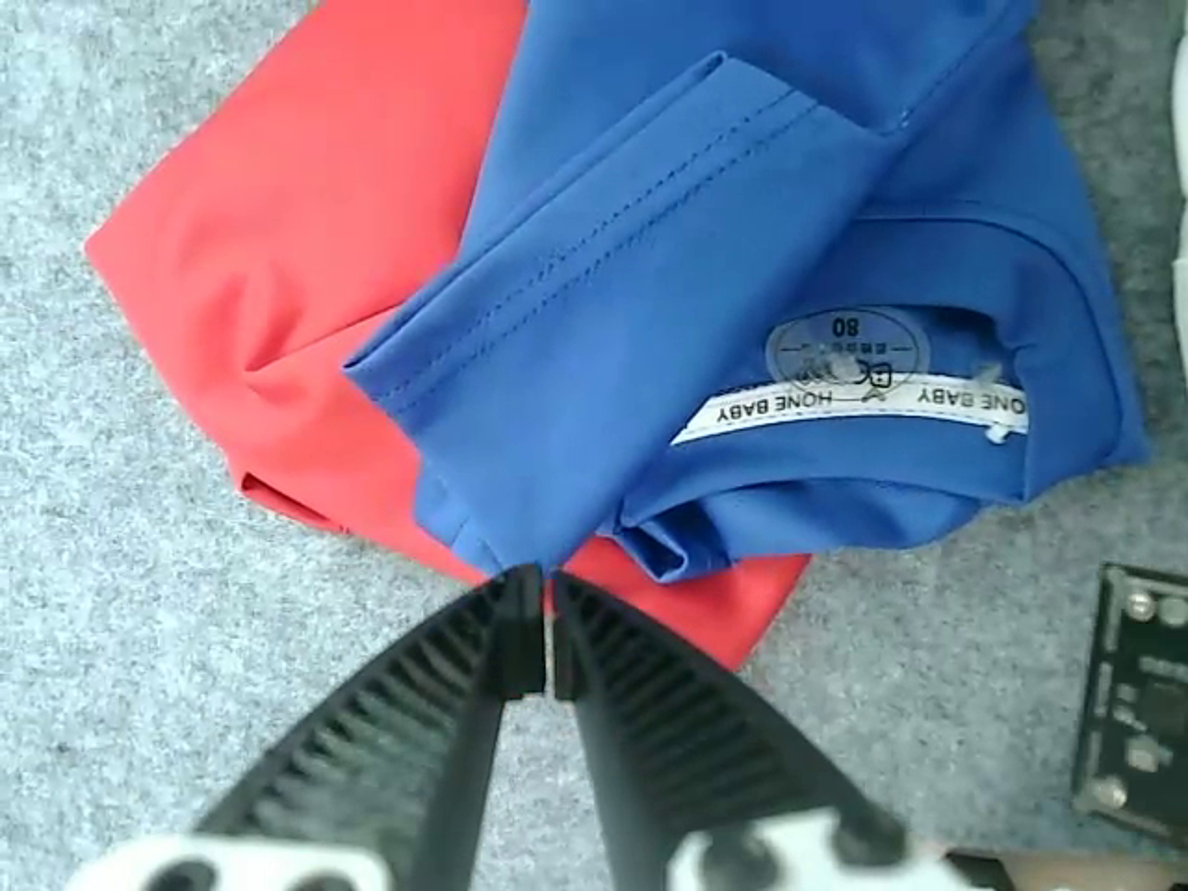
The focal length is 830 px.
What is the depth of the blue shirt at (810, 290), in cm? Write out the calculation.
Actual size ~ 15.1 cm
Edges: (424, 290), (1110, 290)
Size in pixels = 1110 - 424 = 686 px
Distance = focal length * actual size / size in pixels = 830 * 15.1 / 686 = 18.3 cm
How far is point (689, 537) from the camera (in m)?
0.204
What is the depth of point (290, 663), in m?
0.260
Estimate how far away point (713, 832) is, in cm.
7.8
